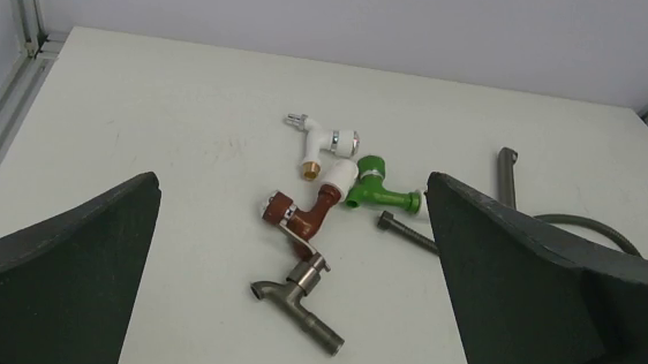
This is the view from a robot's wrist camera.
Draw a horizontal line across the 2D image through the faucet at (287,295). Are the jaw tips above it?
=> Yes.
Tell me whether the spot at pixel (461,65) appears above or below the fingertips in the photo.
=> Above.
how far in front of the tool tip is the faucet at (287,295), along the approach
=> 79 mm.
